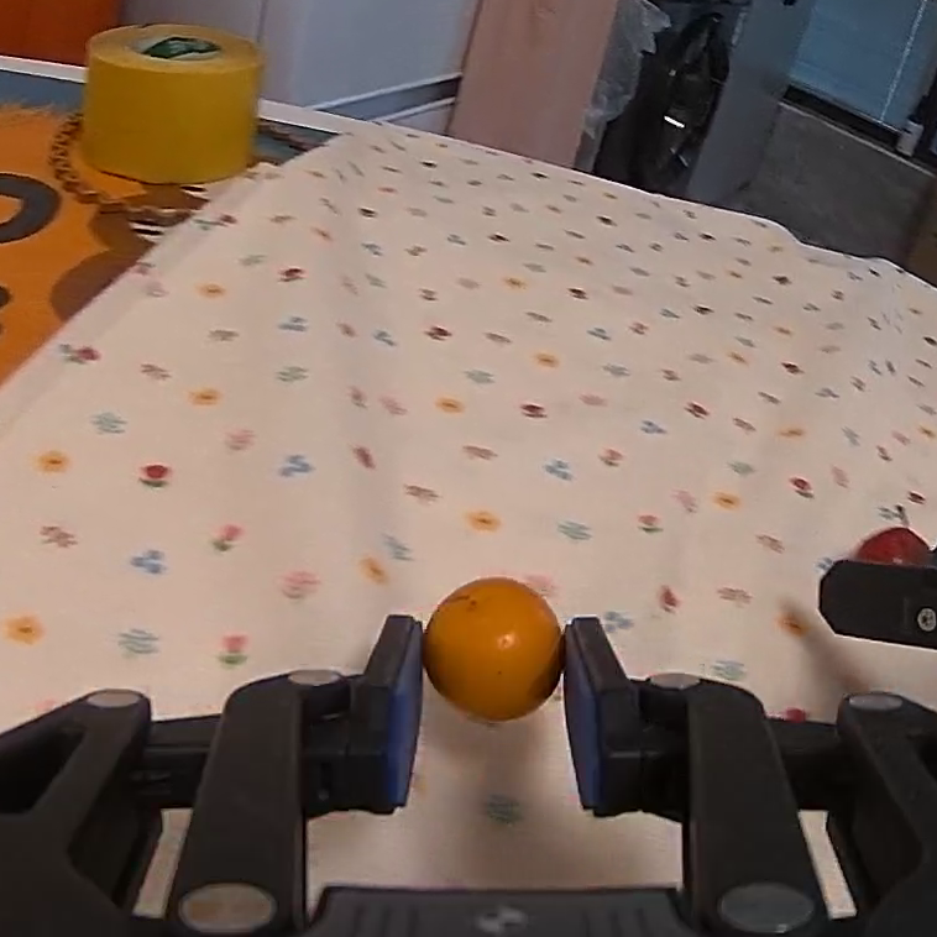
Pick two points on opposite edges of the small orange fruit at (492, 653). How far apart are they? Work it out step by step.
True size: about 2.4 cm
Edges: (492, 577), (492, 722)
Apparent size = 722 - 577 = 145 px
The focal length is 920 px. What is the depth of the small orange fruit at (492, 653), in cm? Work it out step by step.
Depth = focal length * true size / apparent size = 920 * 2.4 / 145 = 15.2 cm
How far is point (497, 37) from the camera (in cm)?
108.6
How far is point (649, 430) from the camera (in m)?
0.28
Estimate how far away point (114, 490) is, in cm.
20.5
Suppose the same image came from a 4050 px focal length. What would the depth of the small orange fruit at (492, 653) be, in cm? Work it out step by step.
Depth = focal length * true size / apparent size = 4050 * 2.4 / 145 = 67.0 cm
